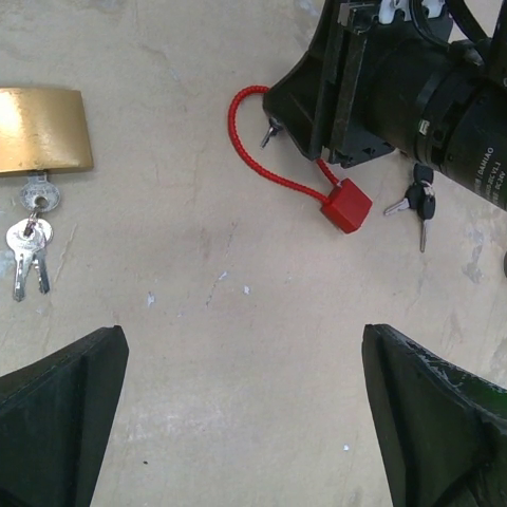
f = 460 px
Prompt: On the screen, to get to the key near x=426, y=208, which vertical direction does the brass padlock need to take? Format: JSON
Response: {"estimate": "down"}

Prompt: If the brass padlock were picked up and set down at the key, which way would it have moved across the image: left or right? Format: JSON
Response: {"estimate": "right"}

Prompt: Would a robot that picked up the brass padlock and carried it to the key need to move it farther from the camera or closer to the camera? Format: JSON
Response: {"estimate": "farther"}

